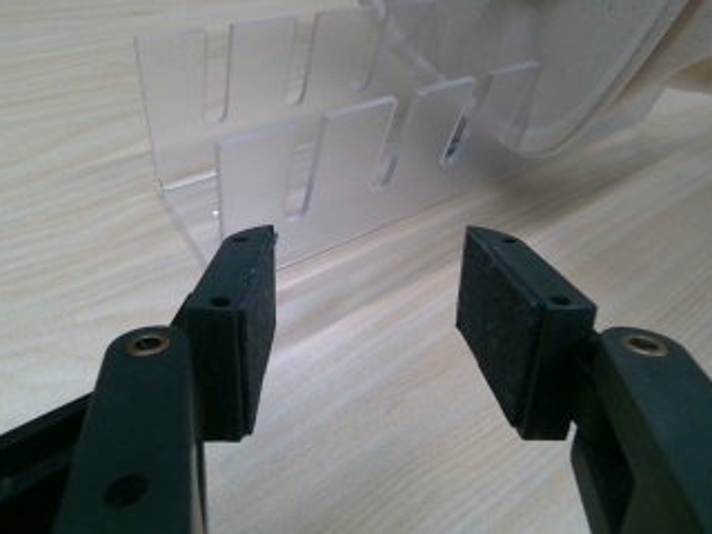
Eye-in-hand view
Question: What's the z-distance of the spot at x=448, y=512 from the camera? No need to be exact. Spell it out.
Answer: Fifteen centimetres.

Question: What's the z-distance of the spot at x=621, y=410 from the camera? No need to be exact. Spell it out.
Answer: Seven centimetres.

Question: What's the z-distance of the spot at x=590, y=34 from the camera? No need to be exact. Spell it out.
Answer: Seventeen centimetres.

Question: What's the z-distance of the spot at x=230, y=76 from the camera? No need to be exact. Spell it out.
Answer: Nineteen centimetres.

